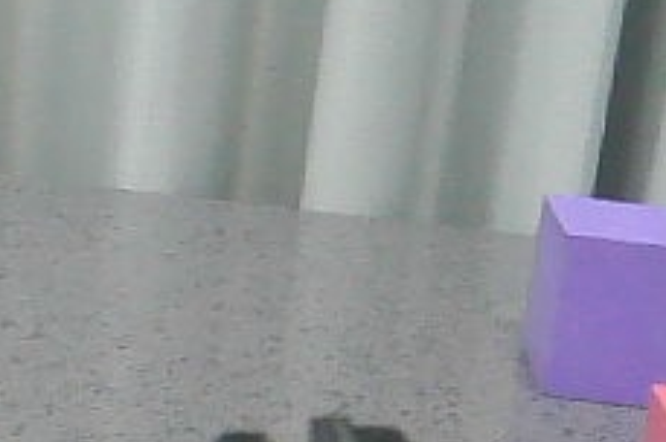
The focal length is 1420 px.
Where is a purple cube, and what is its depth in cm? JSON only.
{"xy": [632, 306], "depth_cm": 49.4}
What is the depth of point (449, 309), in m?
0.585
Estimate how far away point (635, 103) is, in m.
0.738
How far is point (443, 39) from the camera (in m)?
0.724
